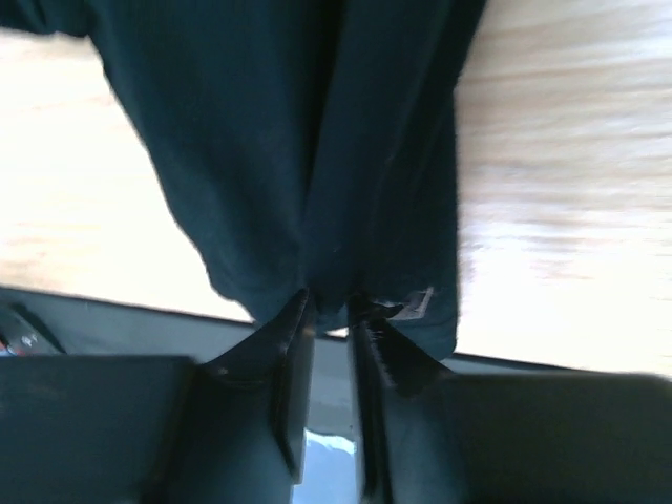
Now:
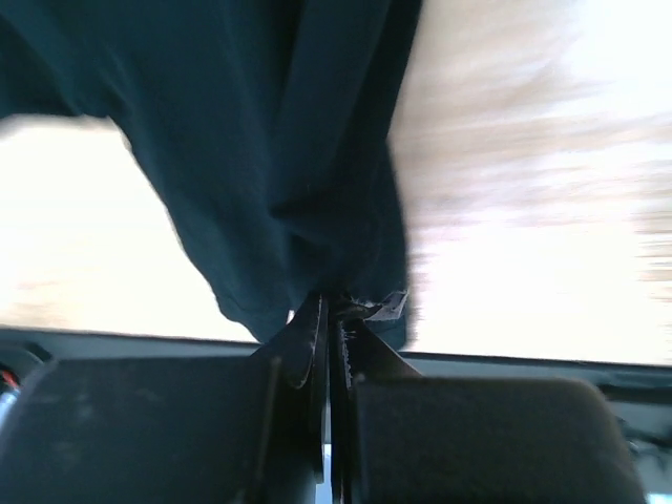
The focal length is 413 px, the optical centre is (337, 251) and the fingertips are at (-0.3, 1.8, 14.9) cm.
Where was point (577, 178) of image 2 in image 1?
out of view
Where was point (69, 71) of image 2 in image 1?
out of view
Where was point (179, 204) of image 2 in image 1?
[164, 151]
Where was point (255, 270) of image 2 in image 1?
[257, 238]
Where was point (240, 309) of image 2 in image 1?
[237, 286]
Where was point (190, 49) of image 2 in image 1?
out of view
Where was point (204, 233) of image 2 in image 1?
[195, 192]
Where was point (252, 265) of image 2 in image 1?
[253, 231]
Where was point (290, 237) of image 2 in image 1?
[307, 205]
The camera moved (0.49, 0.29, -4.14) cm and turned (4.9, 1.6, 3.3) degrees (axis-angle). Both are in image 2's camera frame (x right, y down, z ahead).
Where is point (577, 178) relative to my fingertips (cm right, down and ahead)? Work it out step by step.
Match in image 1: out of view, so can't triangulate
Estimated depth ≈ 13.7 cm
Right of the camera = (x − centre x) × depth / focal length = (577 − 337) × 13.7 / 413 = 8.0 cm
Down from the camera = (y − centre y) × depth / focal length = (178 − 251) × 13.7 / 413 = -2.4 cm
Offset = (right, down, depth) − fingertips = (8.0, -2.4, 13.7) − (-0.3, 1.8, 14.9) = (8.3, -4.2, -1.2) cm
Would closing now pinch that exact spot? no
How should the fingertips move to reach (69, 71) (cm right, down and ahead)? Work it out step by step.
Match in image 1: out of view, so can't triangulate
Estimated depth ≈ 15.7 cm
Right of the camera = (x − centre x) × depth / focal length = (69 − 337) × 15.7 / 413 = -10.2 cm
Down from the camera = (y − centre y) × depth / focal length = (71 − 251) × 15.7 / 413 = -6.8 cm
Offset = (right, down, depth) − fingertips = (-10.2, -6.8, 15.7) − (-0.3, 1.8, 14.9) = (-9.9, -8.6, 0.8) cm
Would closing now pinch that exact spot? no
